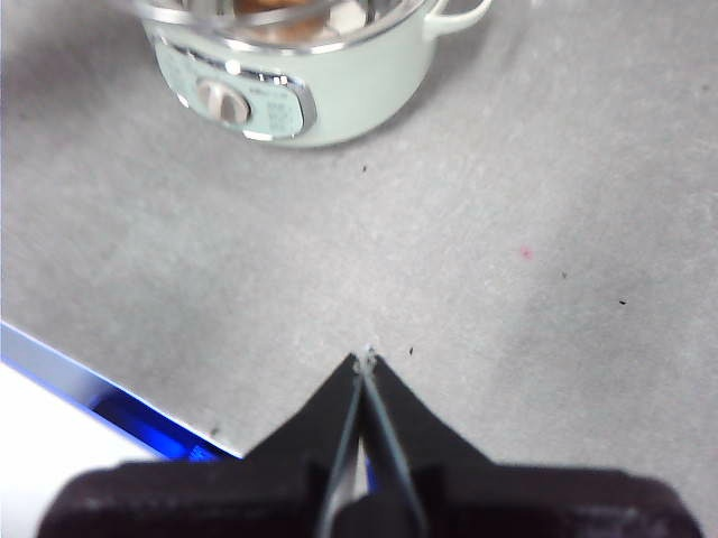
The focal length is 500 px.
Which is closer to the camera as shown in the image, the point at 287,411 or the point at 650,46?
the point at 287,411

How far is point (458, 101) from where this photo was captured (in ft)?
1.58

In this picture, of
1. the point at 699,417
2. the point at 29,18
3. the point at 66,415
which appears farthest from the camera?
the point at 29,18

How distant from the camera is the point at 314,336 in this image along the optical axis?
1.354ft

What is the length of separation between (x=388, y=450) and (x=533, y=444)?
1.146ft

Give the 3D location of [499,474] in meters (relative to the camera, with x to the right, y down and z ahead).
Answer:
(0.015, 0.023, 0.057)

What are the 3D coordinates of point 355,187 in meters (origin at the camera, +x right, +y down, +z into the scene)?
(-0.011, -0.071, 0.451)

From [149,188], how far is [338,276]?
7.08 inches

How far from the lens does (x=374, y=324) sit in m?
0.42

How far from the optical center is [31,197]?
0.43 metres

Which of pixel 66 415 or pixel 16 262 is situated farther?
pixel 16 262

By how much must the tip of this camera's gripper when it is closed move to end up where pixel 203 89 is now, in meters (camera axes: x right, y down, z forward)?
(-0.116, -0.152, 0.225)

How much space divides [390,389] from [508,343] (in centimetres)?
33.5

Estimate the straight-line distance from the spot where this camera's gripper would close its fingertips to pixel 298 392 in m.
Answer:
0.28

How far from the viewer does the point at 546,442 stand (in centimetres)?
40.0

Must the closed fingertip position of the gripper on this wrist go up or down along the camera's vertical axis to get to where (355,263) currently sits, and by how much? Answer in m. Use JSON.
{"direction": "up", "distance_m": 0.029}

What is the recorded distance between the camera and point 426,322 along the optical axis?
1.382ft

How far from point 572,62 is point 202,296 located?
415 millimetres

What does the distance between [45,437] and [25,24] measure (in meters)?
0.38

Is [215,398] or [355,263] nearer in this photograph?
[215,398]

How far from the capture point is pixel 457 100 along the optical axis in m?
0.48

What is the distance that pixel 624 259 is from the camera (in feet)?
1.46

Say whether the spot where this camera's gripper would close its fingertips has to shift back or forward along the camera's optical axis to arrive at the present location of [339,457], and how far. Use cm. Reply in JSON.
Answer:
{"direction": "back", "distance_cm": 5.0}

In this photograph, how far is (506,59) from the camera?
19.57 inches

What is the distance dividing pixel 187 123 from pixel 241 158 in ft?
0.20

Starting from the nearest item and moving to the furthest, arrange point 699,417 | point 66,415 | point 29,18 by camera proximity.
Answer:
point 66,415
point 699,417
point 29,18

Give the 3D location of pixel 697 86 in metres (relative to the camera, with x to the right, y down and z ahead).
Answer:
(0.326, -0.179, 0.502)
